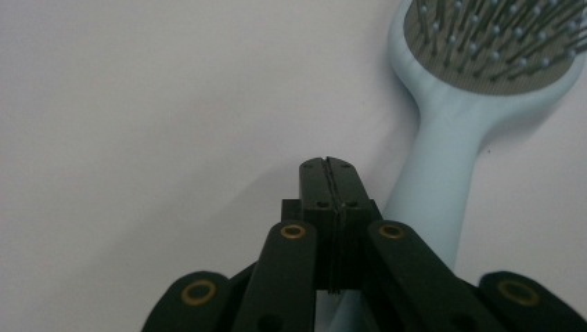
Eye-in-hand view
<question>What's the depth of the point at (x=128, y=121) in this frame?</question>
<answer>13.8 cm</answer>
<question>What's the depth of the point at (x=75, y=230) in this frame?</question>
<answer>12.3 cm</answer>
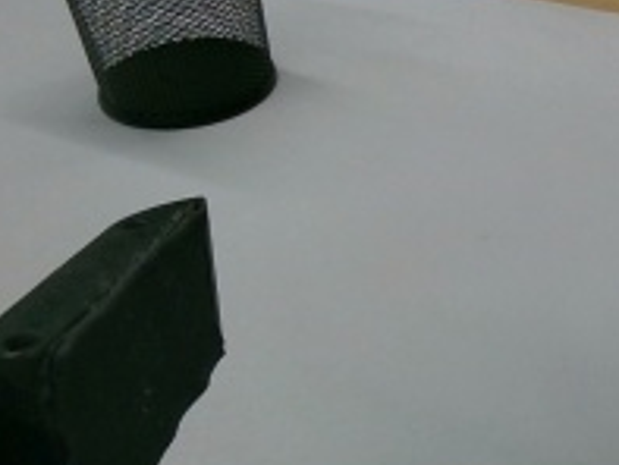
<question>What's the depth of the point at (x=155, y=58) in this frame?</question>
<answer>29.6 cm</answer>
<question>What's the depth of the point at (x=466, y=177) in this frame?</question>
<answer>26.2 cm</answer>
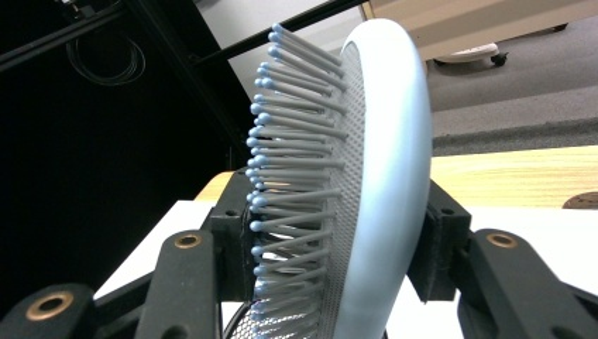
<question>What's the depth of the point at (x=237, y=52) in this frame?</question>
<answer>117.3 cm</answer>
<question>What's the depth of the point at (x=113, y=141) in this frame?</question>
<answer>121.9 cm</answer>
